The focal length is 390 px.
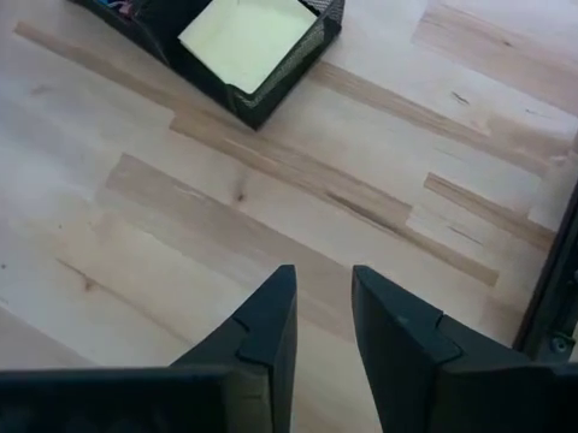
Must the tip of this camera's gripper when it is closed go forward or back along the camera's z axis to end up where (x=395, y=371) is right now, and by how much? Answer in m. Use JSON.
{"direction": "back", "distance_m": 0.032}

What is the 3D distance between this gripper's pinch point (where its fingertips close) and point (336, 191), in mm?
175

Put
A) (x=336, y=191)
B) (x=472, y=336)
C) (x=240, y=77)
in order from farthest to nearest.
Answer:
1. (x=336, y=191)
2. (x=240, y=77)
3. (x=472, y=336)

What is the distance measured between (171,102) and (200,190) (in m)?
0.073

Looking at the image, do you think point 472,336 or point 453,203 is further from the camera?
point 453,203

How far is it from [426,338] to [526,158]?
0.874 feet

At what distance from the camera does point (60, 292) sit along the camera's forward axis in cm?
27.1

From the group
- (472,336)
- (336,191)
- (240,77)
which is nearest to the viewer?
(472,336)

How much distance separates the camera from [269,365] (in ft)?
0.192

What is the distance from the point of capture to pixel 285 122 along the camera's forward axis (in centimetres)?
29.0

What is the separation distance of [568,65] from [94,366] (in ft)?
1.328

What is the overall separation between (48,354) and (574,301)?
341 mm

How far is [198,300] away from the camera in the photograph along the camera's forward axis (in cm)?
26.7

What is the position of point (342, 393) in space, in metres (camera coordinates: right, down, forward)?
(0.035, 0.114, 0.252)

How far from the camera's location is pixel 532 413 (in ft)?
0.133

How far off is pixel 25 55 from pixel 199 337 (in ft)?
0.845

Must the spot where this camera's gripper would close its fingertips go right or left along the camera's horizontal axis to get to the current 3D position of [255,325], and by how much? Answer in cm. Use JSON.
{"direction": "left", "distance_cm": 1.8}

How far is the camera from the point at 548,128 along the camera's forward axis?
28.3 cm

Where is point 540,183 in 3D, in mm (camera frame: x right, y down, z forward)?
(179, -24, 275)

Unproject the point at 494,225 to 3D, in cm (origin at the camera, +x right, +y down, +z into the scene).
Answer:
(14.3, 0.6, 27.0)

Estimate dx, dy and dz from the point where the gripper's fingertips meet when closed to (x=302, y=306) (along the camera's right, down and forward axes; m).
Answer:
(-0.003, 0.042, 0.155)

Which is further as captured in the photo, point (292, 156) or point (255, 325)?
point (292, 156)

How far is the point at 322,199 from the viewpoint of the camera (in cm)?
27.8

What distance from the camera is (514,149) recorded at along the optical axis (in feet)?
0.921

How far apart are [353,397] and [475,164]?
18.2 cm

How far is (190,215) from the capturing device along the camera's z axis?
27.9cm
